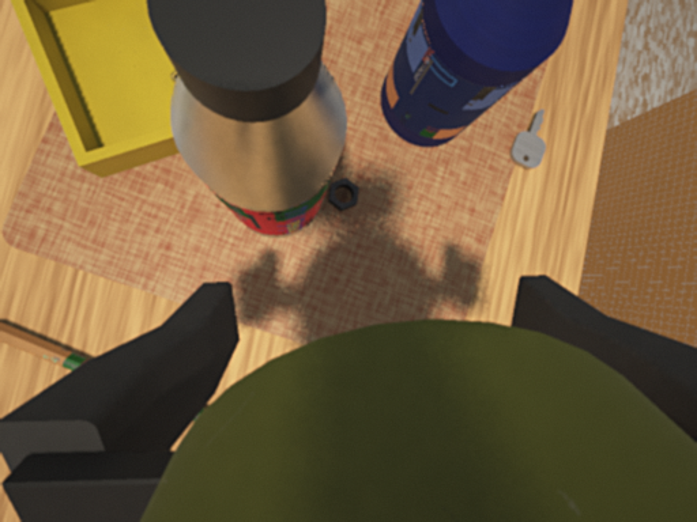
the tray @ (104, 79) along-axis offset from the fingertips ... 11.1 centimeters
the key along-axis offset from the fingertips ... 13.3 centimeters
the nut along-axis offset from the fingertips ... 10.3 centimeters
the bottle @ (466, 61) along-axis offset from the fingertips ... 5.2 centimeters
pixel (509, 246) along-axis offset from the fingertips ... 11.0 centimeters
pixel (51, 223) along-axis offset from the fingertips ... 7.9 centimeters
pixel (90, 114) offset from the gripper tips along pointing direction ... 10.2 centimeters
